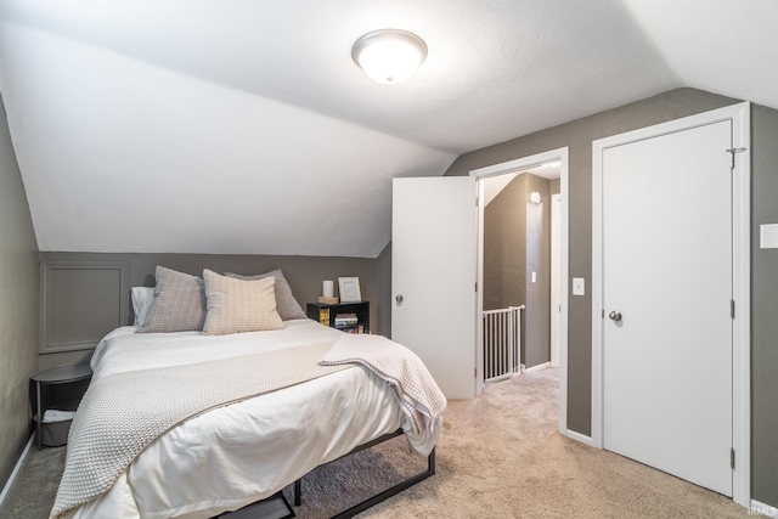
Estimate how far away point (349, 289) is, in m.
4.023
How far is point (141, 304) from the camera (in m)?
2.795
